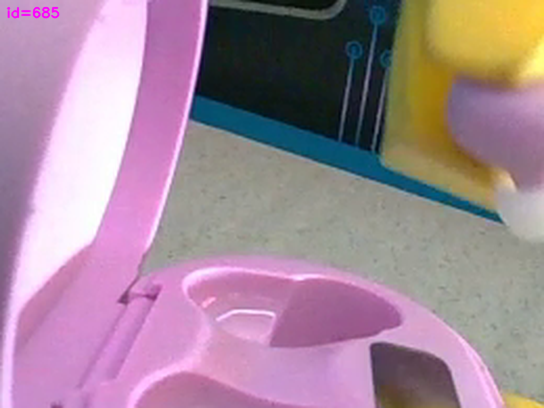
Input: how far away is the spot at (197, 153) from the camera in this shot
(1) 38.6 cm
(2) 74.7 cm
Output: 2
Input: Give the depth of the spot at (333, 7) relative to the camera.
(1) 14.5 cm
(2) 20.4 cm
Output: 2
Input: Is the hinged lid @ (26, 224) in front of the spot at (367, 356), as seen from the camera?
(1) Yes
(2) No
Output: 1
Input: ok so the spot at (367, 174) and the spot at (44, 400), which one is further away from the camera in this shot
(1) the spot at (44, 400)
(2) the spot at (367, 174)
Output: 2
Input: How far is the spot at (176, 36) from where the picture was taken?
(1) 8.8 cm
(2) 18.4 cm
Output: 1
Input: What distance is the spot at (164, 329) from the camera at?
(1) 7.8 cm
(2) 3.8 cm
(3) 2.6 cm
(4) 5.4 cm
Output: 1
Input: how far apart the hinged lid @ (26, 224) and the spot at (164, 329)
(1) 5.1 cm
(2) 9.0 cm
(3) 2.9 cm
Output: 3
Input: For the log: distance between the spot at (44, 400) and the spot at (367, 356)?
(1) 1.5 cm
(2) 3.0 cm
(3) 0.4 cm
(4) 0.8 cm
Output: 2
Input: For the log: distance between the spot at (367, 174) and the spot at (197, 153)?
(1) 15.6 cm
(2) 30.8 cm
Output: 1
